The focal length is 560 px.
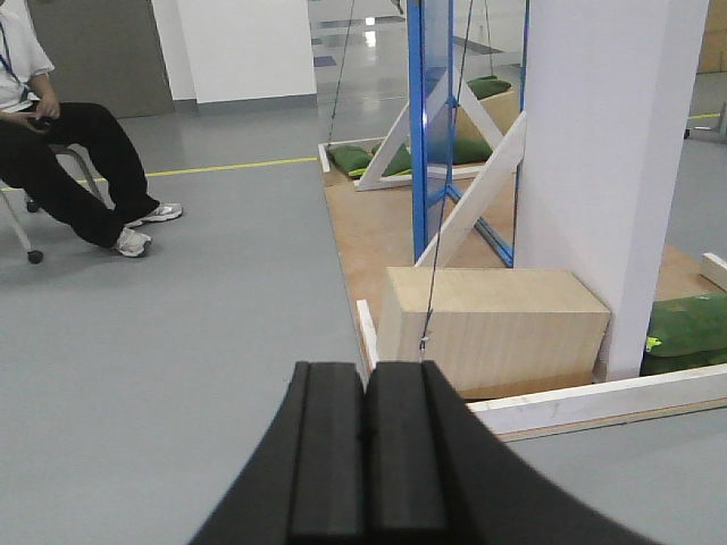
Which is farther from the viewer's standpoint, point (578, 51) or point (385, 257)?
point (385, 257)

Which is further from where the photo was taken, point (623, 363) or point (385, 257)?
point (385, 257)

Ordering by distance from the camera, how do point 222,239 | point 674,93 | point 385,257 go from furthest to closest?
point 222,239
point 385,257
point 674,93

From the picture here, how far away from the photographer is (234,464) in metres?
1.301

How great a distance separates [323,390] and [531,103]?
1.637m

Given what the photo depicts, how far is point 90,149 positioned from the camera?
7.903ft

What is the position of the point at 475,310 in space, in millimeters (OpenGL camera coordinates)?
(253, -127, -1248)

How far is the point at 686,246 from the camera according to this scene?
2.191 m

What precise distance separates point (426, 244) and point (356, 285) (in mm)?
287

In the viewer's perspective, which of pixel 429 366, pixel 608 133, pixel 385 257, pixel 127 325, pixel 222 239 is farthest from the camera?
pixel 222 239

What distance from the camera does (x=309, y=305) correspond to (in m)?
1.910

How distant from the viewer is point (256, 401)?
149.8 cm

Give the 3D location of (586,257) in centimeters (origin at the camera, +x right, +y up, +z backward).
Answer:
(55.4, -0.9, -138.9)

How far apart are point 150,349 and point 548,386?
1.166 m

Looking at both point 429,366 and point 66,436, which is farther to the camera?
point 66,436

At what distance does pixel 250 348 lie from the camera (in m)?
1.717

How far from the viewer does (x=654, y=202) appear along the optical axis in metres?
1.163

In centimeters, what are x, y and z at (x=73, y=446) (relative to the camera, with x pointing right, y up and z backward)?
(-70.6, -47.5, -138.8)

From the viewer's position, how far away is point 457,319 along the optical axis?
124.7 cm

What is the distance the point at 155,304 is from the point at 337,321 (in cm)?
67.8

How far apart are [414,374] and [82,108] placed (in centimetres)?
259.6

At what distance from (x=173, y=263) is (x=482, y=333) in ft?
4.729

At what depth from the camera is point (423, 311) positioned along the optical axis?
1.226 meters
